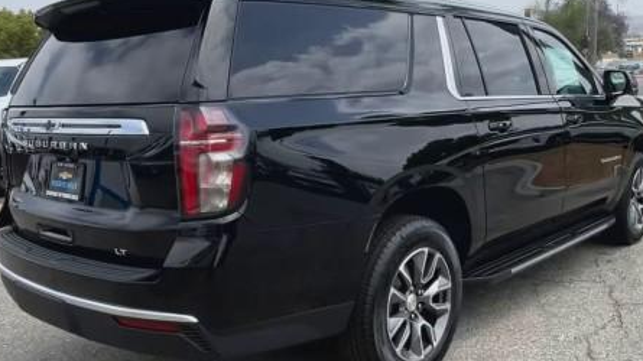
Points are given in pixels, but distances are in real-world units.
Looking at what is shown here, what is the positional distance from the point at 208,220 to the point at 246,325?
45 centimetres

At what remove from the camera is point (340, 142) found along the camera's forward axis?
9.81ft

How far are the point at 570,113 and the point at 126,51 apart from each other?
9.88 feet

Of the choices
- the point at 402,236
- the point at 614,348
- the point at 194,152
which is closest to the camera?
the point at 194,152

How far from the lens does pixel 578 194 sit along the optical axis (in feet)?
15.9

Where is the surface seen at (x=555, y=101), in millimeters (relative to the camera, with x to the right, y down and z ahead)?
(1531, -515, 4601)

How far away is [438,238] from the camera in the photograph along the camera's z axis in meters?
3.46

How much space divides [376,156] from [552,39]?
257 cm

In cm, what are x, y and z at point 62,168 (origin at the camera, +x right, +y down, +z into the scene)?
(-113, -5, 310)

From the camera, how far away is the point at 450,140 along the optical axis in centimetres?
355

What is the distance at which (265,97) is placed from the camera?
2.82 m

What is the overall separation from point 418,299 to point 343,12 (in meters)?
1.42

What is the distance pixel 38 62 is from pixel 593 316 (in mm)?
3484

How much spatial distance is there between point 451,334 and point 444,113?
1.13 meters

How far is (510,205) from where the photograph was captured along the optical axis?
13.4ft

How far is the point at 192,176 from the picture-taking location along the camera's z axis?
263 centimetres

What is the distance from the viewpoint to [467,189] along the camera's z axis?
3.67 m

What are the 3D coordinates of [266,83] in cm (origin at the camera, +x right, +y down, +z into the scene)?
(-22, -40, 286)

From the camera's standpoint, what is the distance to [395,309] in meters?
3.33

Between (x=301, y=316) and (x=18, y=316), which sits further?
(x=18, y=316)

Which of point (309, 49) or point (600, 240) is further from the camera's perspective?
point (600, 240)

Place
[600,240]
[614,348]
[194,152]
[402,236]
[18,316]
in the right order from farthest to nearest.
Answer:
1. [600,240]
2. [18,316]
3. [614,348]
4. [402,236]
5. [194,152]

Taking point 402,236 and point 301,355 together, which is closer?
point 402,236
